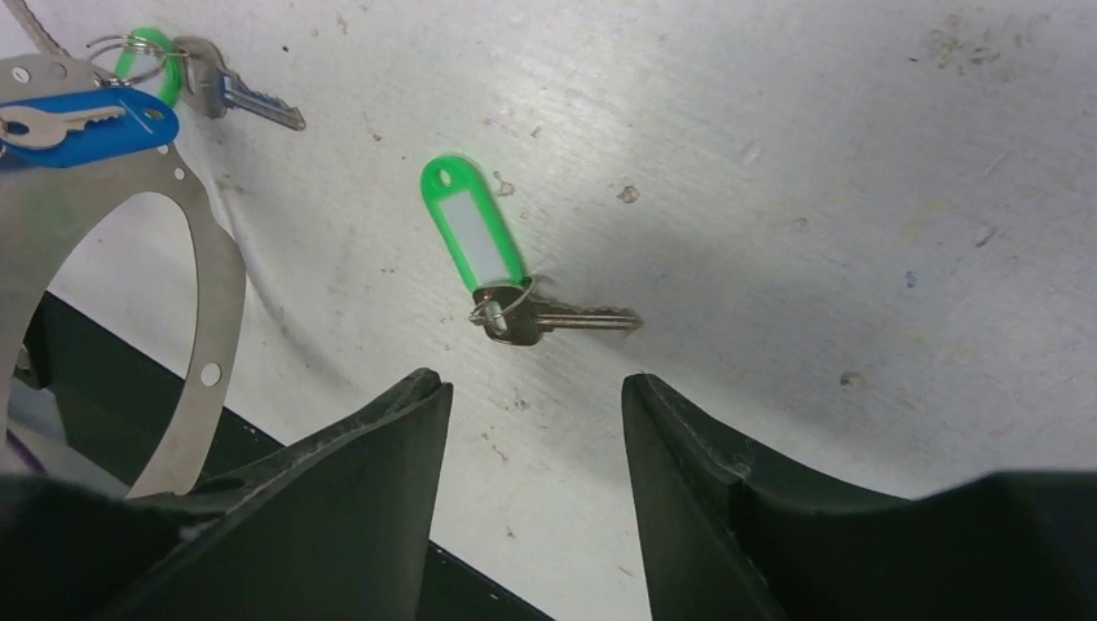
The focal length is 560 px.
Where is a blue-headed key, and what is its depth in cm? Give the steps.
Pixel: (70, 130)
Edge pixels: (83, 92), (94, 161)
Apparent size = √((94 - 83)² + (161 - 92)²) = 70 px
Physical size ≈ 2.0 cm
Depth = focal length × physical size / apparent size = 560 × 2.0 / 70 = 16.0 cm
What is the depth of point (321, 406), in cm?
24.8
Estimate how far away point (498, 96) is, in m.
0.153
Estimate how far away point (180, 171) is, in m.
0.198
